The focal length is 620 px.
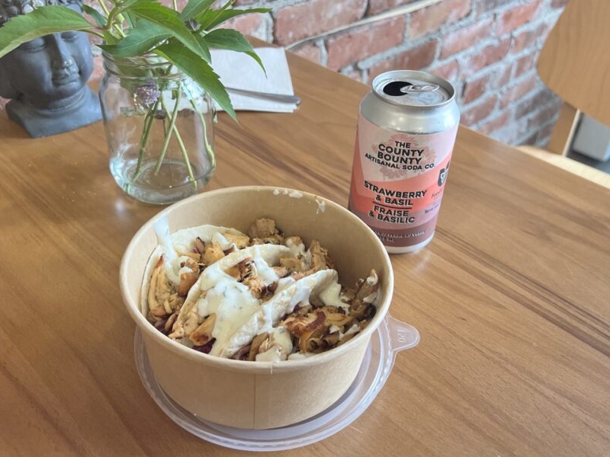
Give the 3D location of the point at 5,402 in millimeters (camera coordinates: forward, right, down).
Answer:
(397, -193, 112)

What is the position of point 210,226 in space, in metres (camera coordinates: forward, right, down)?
(0.46, -0.07, 0.00)

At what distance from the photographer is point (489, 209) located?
0.60 meters

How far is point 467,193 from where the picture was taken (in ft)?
2.03

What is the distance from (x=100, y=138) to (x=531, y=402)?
1.60 feet

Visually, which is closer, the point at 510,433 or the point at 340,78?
the point at 510,433

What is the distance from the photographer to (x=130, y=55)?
408 mm

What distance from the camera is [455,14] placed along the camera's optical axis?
1.30 m

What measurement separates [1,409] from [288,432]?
184 millimetres

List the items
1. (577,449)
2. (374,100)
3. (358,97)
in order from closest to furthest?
(577,449) → (374,100) → (358,97)

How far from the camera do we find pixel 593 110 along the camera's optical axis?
3.31ft

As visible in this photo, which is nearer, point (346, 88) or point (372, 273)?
point (372, 273)

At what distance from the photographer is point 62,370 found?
1.38ft

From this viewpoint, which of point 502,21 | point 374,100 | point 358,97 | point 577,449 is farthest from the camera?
point 502,21

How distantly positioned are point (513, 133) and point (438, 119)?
4.69 feet

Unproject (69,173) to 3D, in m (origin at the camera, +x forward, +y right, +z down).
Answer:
(0.60, -0.23, -0.05)

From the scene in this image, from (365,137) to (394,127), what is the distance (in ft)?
0.09

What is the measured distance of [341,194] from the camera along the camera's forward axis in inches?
23.6

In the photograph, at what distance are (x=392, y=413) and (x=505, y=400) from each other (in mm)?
79

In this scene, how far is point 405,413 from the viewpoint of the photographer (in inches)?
16.1

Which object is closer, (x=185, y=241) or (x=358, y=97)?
(x=185, y=241)

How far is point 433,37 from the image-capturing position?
51.0 inches

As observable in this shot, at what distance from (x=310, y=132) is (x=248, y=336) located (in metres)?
0.36
